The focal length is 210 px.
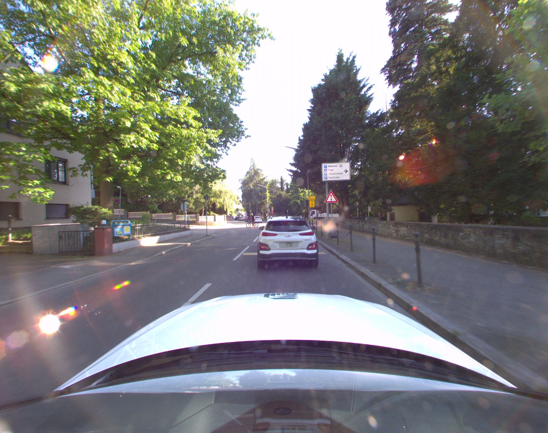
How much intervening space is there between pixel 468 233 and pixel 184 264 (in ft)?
30.1

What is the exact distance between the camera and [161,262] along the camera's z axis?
24.8 feet

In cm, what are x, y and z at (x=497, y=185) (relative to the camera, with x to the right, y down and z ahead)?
(950, -129, 888)

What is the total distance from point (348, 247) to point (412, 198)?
9505 millimetres

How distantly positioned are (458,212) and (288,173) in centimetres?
1763

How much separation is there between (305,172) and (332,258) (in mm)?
17204

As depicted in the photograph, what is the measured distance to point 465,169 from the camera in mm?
9491

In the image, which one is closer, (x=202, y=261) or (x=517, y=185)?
(x=202, y=261)

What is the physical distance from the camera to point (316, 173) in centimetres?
2197

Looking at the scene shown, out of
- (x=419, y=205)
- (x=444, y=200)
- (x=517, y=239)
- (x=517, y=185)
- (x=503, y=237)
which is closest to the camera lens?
(x=517, y=239)

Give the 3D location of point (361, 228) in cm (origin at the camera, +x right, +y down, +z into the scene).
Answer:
(627, 93, 1530)

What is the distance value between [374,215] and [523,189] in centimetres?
2140

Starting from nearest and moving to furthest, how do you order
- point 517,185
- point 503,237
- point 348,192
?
point 503,237
point 517,185
point 348,192

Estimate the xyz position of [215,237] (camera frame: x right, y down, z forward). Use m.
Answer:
(-5.06, 1.76, 16.54)

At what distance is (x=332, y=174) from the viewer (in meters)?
13.7

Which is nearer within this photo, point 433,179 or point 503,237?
point 503,237

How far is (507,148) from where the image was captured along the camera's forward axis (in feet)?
28.8

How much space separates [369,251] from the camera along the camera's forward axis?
302 inches

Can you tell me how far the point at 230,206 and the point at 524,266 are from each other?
31587mm

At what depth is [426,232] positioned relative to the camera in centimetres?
835

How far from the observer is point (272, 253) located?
18.2 ft

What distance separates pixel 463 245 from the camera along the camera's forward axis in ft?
21.9

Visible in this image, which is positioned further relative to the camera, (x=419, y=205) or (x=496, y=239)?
(x=419, y=205)
